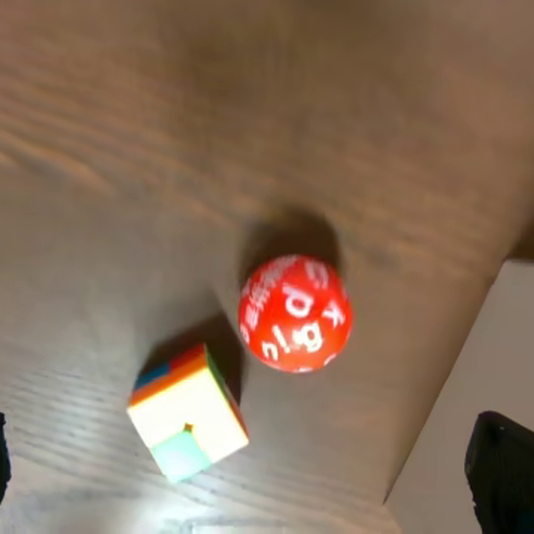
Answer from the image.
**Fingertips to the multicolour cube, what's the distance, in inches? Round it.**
Approximately 7 inches.

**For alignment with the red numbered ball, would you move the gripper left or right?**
Right.

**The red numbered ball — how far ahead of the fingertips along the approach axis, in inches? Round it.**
Approximately 5 inches.

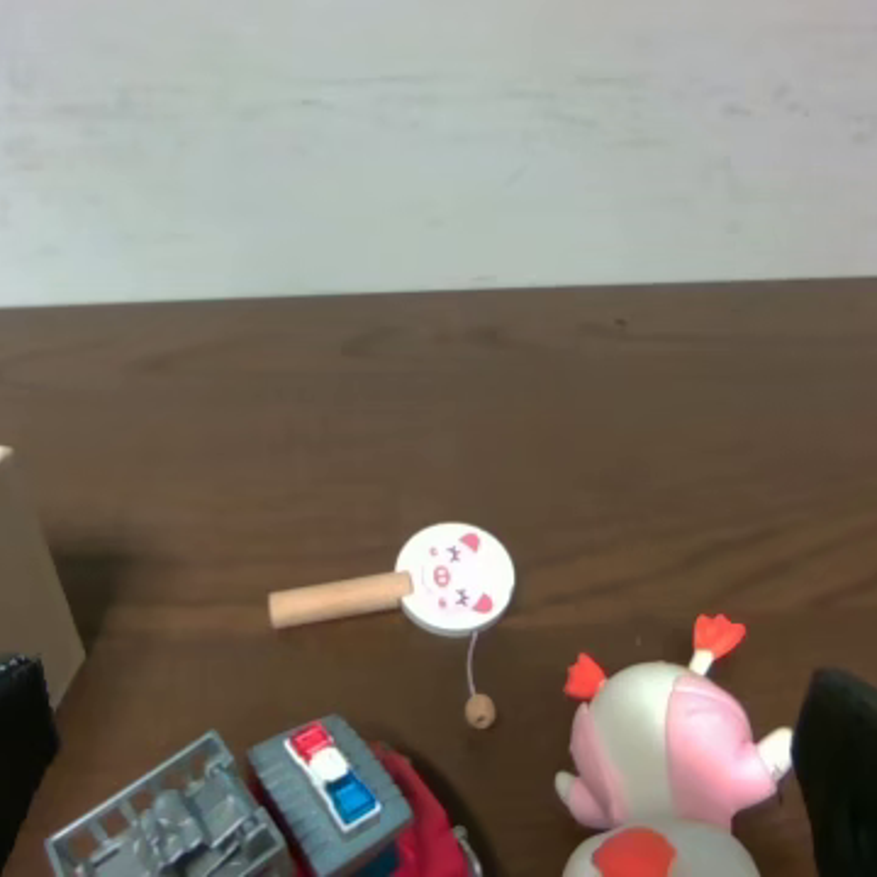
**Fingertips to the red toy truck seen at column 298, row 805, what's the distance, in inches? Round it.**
Approximately 4 inches.

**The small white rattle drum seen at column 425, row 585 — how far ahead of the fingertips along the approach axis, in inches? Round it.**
Approximately 8 inches.

